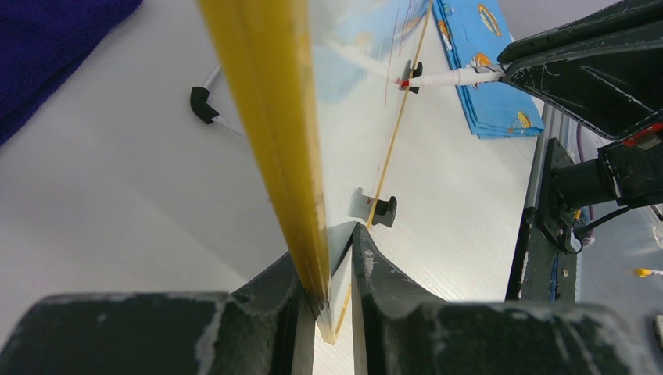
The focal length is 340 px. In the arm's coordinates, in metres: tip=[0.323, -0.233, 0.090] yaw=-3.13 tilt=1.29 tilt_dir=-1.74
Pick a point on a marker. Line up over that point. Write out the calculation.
Marker: pixel (486, 73)
Going straight down, the gripper lands at: (259, 258)
Gap right in the image ≈ 0.085 m
Gap up in the image ≈ 0.096 m
Image right, in the arm's axes = (cos(yaw), sin(yaw)) = (cos(-3.13), sin(-3.13)) = (-1.000, -0.012)
Image up, in the arm's axes = (-sin(yaw), cos(yaw)) = (0.012, -1.000)
Move = gap right × image right + gap up × image up = 0.085 × (-1.000, -0.012) + 0.096 × (0.012, -1.000) = (-0.084, -0.097) m
Goal = tip + move = (0.323, -0.233) + (-0.084, -0.097) = (0.239, -0.330) m
Length of the move = √((-0.084)² + (-0.097)²) = 0.128 m
Lined up already (within 0.02 m)? 0.128 ≥ 0.02, so no
